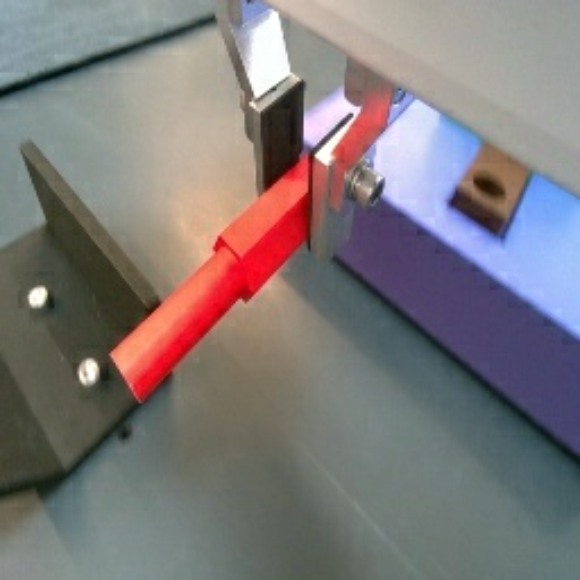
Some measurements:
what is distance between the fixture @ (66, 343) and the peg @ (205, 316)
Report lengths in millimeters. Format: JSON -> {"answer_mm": 102}
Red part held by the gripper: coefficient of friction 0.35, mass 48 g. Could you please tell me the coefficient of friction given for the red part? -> It is 0.35.
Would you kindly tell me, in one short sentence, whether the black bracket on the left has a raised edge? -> Yes, the black bracket has a raised edge.
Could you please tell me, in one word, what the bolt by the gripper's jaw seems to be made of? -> Metal
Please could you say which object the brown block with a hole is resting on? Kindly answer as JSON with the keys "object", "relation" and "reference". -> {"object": "brown block with a hole", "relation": "on", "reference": "purple surface"}
